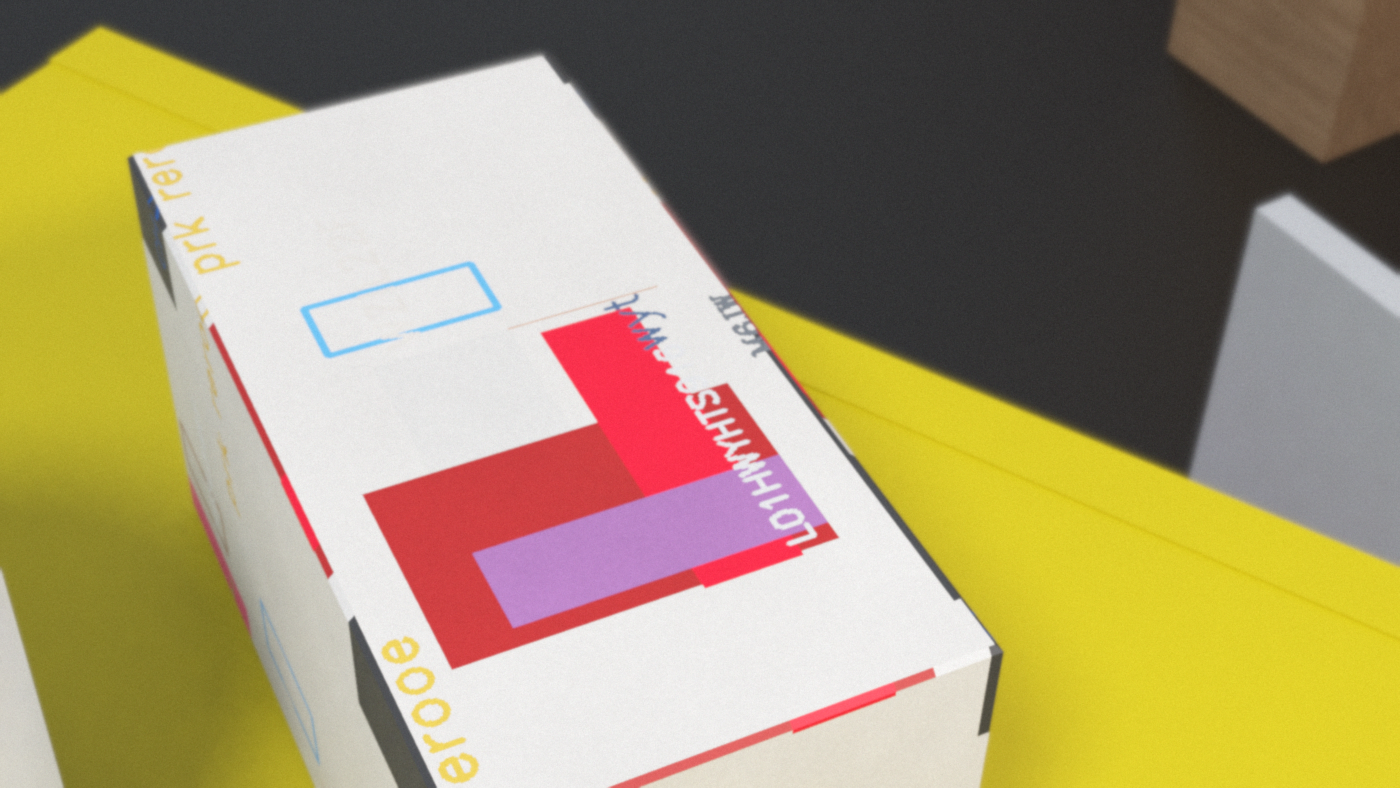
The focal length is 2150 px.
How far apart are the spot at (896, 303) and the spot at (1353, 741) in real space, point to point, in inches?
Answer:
82.1 inches
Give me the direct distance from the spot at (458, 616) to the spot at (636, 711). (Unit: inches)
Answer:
0.9 inches
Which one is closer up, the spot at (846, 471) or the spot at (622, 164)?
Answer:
the spot at (846, 471)
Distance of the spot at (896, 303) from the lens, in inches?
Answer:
94.0 inches
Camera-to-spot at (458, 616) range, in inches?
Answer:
9.2 inches
